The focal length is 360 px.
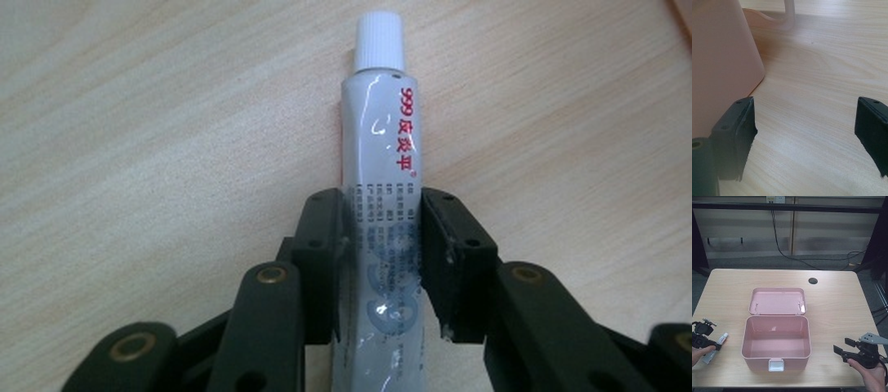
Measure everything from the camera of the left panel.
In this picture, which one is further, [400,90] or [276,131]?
[276,131]

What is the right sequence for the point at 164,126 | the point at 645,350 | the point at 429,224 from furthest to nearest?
the point at 164,126 > the point at 429,224 > the point at 645,350

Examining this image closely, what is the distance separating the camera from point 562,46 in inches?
4.81

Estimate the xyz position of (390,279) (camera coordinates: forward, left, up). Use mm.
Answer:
(90, -11, -21)

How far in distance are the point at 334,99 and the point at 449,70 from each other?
40 millimetres

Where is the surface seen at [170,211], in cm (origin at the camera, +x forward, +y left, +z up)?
(10.7, 5.3, -0.5)

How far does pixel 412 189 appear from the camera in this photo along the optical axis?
0.090 metres

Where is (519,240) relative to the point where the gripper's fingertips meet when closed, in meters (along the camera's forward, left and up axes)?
(0.007, -0.050, -0.008)

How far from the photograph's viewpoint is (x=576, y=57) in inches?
4.84

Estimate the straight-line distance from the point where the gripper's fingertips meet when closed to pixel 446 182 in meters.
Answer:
0.027

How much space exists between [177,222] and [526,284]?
9.5cm

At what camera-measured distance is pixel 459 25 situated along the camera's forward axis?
4.63 inches

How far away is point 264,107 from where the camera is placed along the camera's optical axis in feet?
0.362

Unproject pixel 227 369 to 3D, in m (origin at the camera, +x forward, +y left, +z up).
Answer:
(0.048, 0.016, -0.024)

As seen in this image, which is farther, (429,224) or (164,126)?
(164,126)

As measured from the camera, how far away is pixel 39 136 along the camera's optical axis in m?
0.103

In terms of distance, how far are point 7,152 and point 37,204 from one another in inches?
0.66

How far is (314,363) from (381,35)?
100 mm

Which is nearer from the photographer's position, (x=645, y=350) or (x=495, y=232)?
(x=645, y=350)

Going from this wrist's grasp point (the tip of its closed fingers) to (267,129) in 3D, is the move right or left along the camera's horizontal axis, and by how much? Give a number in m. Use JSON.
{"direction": "left", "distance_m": 0.034}

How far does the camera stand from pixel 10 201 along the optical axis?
0.102 m

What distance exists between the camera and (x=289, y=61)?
11.1 centimetres

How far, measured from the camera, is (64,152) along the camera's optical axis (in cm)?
10.3

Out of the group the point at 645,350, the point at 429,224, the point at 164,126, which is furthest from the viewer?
the point at 164,126

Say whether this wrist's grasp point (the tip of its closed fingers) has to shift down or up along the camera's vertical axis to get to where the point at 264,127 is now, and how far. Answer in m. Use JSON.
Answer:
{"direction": "up", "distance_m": 0.029}

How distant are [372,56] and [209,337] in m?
0.074
